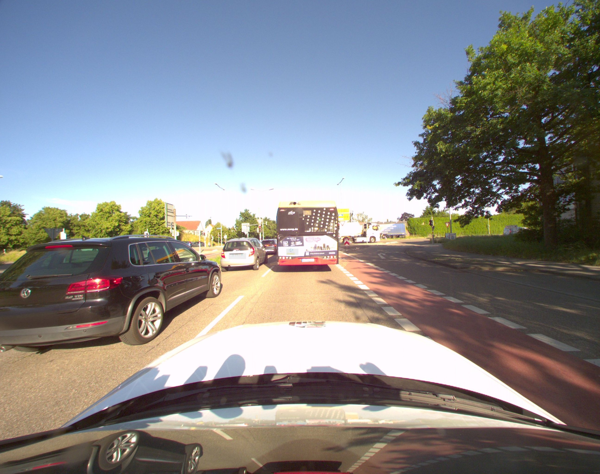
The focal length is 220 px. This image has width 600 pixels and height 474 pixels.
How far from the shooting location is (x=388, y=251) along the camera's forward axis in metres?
21.1

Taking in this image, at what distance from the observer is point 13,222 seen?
179ft

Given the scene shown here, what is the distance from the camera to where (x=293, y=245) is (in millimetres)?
9184

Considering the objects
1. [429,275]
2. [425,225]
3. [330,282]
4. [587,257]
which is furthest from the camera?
[425,225]

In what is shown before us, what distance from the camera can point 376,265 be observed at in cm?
1152

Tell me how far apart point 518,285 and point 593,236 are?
9.80 meters

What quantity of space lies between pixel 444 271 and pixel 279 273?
693 centimetres

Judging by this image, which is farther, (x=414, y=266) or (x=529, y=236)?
(x=529, y=236)

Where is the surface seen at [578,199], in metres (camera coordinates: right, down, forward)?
(18.21, -2.37, 14.89)

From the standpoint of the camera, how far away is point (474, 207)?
1556 cm

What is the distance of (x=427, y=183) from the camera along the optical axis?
12.9 metres

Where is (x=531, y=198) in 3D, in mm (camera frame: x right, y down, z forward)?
(16204, -2621, 15977)

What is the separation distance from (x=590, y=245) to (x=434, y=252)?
7155 mm

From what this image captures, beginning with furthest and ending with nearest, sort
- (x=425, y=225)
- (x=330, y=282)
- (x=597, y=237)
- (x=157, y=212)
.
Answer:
(x=425, y=225) → (x=157, y=212) → (x=597, y=237) → (x=330, y=282)

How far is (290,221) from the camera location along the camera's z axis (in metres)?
9.14

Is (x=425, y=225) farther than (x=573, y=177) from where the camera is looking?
Yes

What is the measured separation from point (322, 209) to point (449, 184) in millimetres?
10913

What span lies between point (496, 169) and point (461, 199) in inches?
291

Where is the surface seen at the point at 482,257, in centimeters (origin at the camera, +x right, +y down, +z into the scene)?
(955, 117, 1202)

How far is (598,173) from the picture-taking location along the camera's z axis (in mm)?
12829

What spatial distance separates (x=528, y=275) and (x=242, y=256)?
10887 mm

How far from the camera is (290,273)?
367 inches
